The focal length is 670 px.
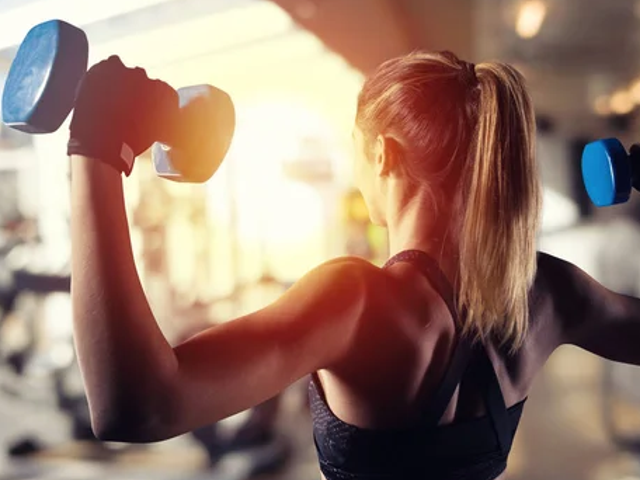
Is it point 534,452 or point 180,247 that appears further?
point 180,247

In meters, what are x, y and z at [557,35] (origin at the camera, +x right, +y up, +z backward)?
(1.44, 1.24, -4.00)

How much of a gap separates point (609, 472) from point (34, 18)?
2.52 meters

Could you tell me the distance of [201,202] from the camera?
3833mm

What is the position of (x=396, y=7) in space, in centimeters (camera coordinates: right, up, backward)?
(37, 113, -324)

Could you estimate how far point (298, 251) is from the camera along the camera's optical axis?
4.13 metres

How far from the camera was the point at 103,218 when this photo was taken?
1.84ft

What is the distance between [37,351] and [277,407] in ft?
4.38

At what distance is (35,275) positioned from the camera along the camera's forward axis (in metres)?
2.80

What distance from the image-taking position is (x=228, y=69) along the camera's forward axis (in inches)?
152

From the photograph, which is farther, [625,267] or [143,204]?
[143,204]

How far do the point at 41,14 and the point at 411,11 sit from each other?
7.77ft

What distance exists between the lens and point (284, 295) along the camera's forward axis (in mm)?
666

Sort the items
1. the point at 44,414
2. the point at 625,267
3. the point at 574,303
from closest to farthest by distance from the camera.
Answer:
the point at 574,303, the point at 625,267, the point at 44,414

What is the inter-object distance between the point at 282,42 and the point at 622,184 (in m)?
3.43

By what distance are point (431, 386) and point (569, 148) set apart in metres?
1.52

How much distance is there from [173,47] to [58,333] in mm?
1607

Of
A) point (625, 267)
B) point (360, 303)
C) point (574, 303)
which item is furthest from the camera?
point (625, 267)

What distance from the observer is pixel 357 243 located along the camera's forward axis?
3.45 meters

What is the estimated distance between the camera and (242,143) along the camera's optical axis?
3.67m

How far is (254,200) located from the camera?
3.84 metres

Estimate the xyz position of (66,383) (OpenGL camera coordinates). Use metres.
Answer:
(-1.18, -0.67, -3.20)

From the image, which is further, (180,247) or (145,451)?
(180,247)
